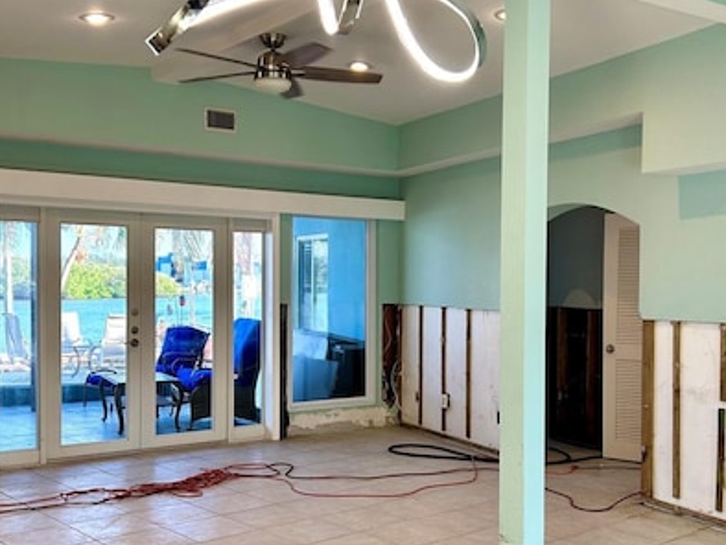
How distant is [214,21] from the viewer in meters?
4.81

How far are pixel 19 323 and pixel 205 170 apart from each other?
2079 mm

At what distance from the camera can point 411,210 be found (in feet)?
27.7

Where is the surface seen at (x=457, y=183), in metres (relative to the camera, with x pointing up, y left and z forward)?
(0.86, -0.91, 7.83)

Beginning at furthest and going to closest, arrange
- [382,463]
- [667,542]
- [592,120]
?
[382,463] → [592,120] → [667,542]

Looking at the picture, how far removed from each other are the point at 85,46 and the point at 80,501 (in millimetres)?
3262

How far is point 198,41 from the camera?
5108mm

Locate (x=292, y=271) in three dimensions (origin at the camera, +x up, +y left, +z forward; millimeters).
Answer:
(7, 702, 7958)

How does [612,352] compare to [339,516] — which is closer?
[339,516]

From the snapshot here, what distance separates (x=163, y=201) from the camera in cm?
697

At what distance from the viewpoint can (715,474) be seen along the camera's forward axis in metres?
5.13

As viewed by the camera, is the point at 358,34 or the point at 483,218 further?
the point at 483,218

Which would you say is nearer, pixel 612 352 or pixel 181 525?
pixel 181 525

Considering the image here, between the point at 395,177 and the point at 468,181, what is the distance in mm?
1123

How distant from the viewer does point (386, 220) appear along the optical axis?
8.49 m

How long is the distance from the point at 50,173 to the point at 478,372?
13.5 feet

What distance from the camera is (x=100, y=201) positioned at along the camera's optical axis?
6.70 m

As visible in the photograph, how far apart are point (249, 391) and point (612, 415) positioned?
11.0ft

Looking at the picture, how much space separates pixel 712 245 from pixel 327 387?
14.0 feet

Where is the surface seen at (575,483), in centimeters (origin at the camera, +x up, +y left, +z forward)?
(-164, -165, 624)

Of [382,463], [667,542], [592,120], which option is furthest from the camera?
[382,463]

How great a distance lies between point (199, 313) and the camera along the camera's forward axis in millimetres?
7410

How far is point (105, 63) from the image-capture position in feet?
21.1
